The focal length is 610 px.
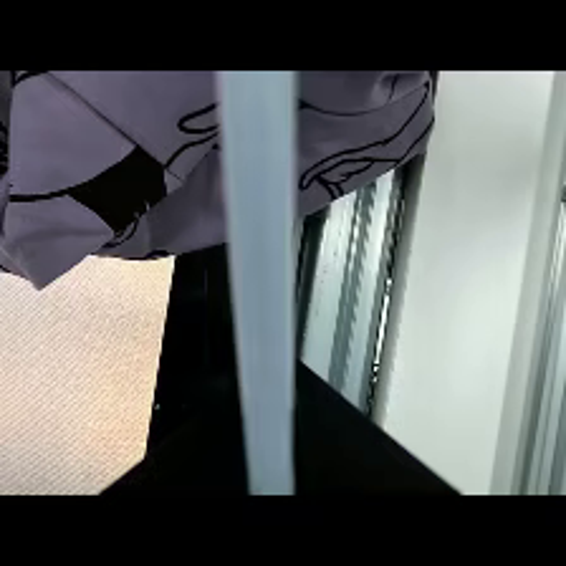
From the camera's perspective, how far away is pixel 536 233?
11.83 inches

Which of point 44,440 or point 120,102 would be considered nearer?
point 120,102

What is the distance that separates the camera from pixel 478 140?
11.59 inches

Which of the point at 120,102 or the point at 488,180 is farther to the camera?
the point at 488,180

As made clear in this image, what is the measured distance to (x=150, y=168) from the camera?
0.216 meters

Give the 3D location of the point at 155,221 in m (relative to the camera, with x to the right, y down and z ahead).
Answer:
(-0.045, -0.030, 0.252)

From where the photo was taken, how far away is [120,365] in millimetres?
277

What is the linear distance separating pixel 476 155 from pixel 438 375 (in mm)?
109

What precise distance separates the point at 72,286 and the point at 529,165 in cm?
22.7

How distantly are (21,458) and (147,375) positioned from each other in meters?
0.069

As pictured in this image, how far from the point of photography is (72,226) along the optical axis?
0.714 ft

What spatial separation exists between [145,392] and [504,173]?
0.202 metres

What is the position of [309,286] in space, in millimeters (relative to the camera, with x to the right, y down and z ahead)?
(22, -3, 288)

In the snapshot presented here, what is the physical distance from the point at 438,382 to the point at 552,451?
0.208ft

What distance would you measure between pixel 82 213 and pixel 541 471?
0.796 ft

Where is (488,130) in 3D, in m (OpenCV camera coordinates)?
(0.109, -0.079, 0.295)

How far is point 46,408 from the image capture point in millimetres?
276

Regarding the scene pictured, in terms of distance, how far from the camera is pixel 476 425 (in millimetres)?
299

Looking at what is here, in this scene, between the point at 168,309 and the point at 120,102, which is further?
the point at 168,309

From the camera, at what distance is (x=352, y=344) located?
0.955 ft

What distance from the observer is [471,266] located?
29.6cm
